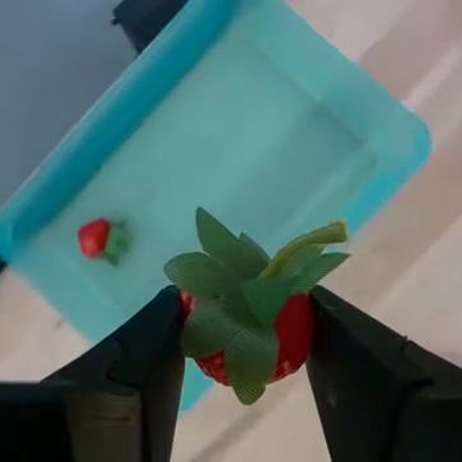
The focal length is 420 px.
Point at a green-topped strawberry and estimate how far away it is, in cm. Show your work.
Position in the image: (245, 290)
Edges: (168, 262), (312, 321)
Size in the image = sqrt((312 - 168)^2 + (321 - 262)^2) = 156 px
Actual size: about 3.6 cm
Depth = focal length * actual size / size in the image = 420 * 3.6 / 156 = 9.7 cm
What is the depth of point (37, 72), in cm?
124.2
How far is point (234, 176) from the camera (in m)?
0.336
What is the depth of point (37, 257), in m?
0.332
